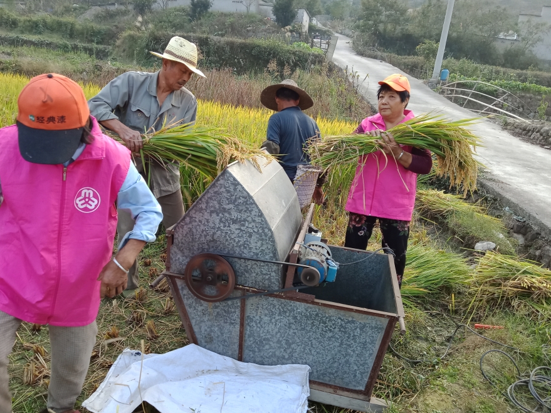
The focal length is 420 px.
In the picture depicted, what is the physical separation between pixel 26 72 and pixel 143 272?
13845mm

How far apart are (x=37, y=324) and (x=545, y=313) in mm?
3421

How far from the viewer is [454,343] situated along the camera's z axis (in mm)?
2960

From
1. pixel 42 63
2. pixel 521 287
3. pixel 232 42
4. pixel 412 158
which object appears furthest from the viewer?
pixel 232 42

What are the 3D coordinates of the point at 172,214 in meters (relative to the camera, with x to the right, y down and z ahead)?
(-0.74, 0.05, 3.02)

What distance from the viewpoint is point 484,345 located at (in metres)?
2.90

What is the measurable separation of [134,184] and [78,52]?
82.4 feet

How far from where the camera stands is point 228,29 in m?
29.9

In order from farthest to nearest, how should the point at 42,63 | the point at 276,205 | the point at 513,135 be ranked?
the point at 42,63, the point at 513,135, the point at 276,205

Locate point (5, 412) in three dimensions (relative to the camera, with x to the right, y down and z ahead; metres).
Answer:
(-1.02, 0.77, 1.56)

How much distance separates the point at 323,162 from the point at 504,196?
347 centimetres

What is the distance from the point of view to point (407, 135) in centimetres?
269

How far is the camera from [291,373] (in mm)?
2073

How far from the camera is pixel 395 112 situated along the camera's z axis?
9.09ft

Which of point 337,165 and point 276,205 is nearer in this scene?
point 276,205

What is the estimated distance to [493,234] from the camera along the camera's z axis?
4.49 metres

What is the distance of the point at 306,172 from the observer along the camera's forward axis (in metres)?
3.02

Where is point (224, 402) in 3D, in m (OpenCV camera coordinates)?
(-0.23, 0.89, 1.90)

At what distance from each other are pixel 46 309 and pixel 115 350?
1.04 meters

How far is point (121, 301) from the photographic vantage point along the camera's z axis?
9.44ft

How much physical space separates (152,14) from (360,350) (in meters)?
37.2

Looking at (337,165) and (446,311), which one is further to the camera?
(446,311)

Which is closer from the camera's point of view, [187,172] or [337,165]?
[337,165]
